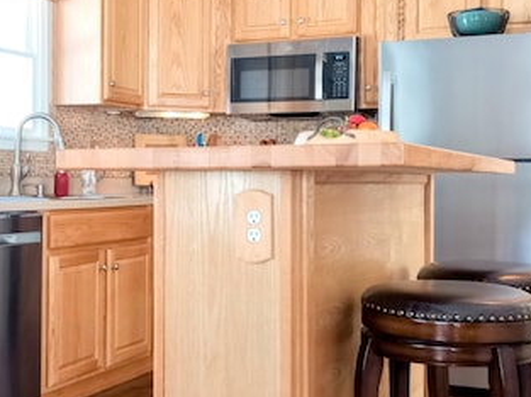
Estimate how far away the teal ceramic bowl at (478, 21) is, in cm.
381.4
